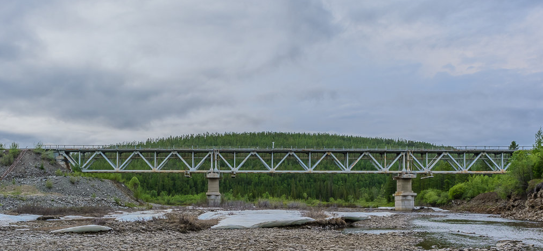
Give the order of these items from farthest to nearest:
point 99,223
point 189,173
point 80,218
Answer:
1. point 189,173
2. point 80,218
3. point 99,223

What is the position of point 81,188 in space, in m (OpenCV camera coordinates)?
(-23.30, 7.76, 55.19)

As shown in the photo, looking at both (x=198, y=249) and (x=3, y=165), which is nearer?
(x=198, y=249)

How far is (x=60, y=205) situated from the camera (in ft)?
139

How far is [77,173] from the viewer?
6655 centimetres

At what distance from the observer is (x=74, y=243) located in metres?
16.5

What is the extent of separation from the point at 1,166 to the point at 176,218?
53.7 m

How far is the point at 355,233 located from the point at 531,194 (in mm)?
35155

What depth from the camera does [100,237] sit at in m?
18.8

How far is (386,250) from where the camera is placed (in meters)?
15.6

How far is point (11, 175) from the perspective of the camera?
6257 cm

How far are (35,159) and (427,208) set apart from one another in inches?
2556

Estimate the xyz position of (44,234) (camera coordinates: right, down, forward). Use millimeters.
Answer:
(-10277, 4913, 20457)

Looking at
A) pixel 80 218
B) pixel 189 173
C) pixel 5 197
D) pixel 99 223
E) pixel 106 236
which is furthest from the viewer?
pixel 189 173

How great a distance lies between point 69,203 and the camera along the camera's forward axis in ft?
144

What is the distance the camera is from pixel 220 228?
24.4m

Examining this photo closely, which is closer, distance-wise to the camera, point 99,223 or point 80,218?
point 99,223

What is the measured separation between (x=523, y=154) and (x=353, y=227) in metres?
48.0

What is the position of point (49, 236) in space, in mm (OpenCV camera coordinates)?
(-9466, 4739, 19244)

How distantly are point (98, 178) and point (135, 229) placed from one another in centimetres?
4856

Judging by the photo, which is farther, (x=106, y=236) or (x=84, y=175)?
(x=84, y=175)

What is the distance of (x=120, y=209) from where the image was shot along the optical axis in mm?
49262

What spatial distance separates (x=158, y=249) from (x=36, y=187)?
44.8m
